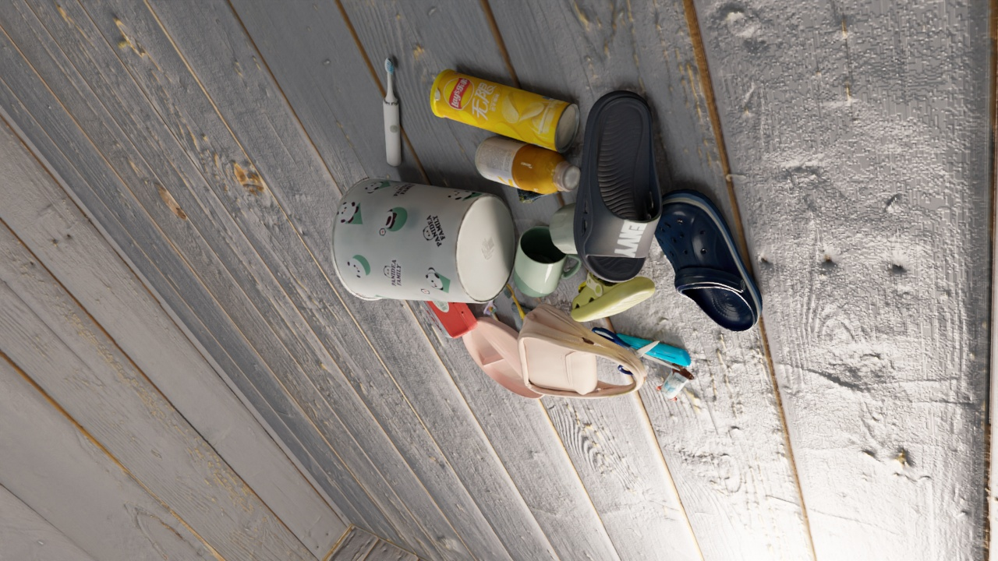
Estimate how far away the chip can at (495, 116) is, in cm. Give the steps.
Edges: (431, 91), (578, 131)
Physical size across the line of sight ≈ 21.9 cm
Size in the image = √((578 - 431)² + (131 - 91)²) = 152 px
Focal length ≈ 720 px
Depth = focal length · physical size / size in the image = 720 · 21.9 / 152 = 103.7 cm
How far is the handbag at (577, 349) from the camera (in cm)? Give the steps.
Edges: (525, 316), (642, 385)
Physical size across the line of sight ≈ 25.1 cm
Size in the image = √((642 - 525)² + (385 - 316)²) = 136 px
Depth = focal length · physical size / size in the image = 720 · 25.1 / 136 = 132.9 cm
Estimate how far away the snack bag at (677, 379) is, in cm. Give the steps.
Edges: (686, 367), (662, 394)
Physical size across the line of sight ≈ 6.3 cm
Size in the image = √((686 - 662)² + (394 - 367)²) = 36 px
Depth = focal length · physical size / size in the image = 720 · 6.3 / 36 = 126.0 cm
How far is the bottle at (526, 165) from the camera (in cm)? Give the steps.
Edges: (475, 153), (579, 181)
Physical size across the line of sight ≈ 15.8 cm
Size in the image = √((579 - 475)² + (181 - 153)²) = 108 px
Depth = focal length · physical size / size in the image = 720 · 15.8 / 108 = 105.3 cm
